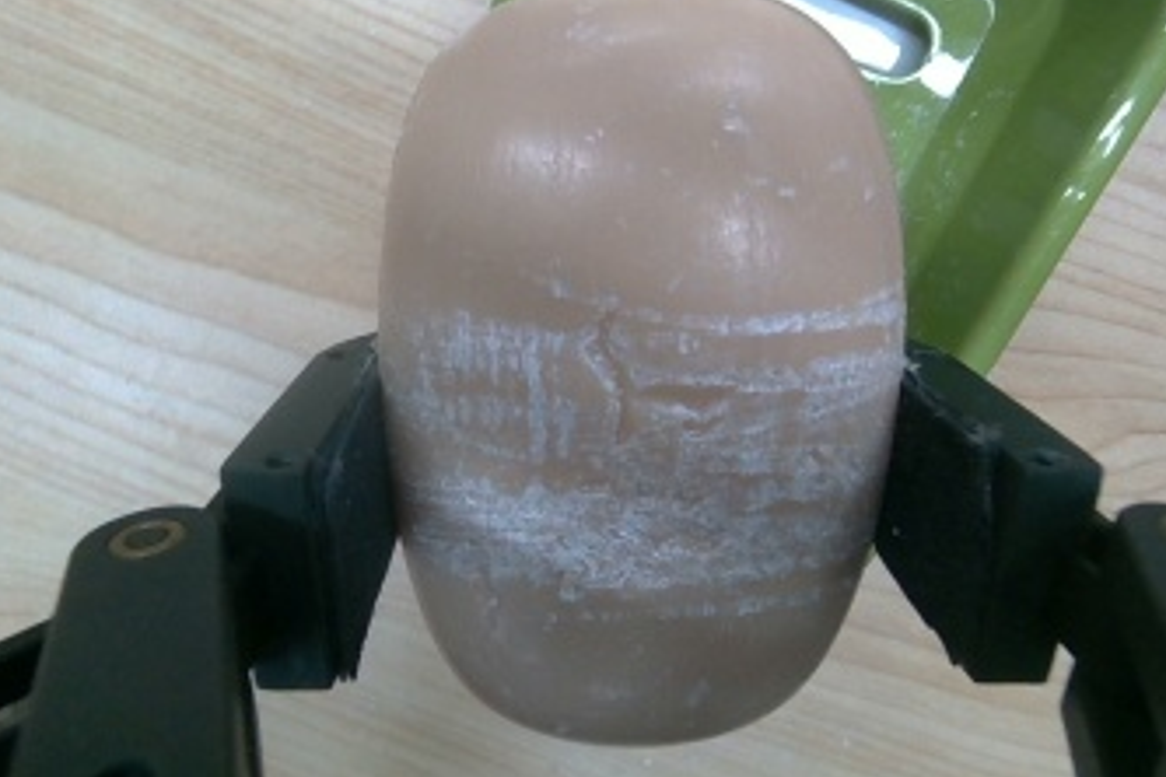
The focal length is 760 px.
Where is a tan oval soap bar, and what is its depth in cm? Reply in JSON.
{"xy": [642, 292], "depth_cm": 6.6}
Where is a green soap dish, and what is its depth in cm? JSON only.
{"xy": [1020, 40], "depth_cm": 12.3}
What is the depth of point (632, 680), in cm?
7.8
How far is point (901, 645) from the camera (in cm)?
18.1
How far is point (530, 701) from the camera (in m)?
0.081
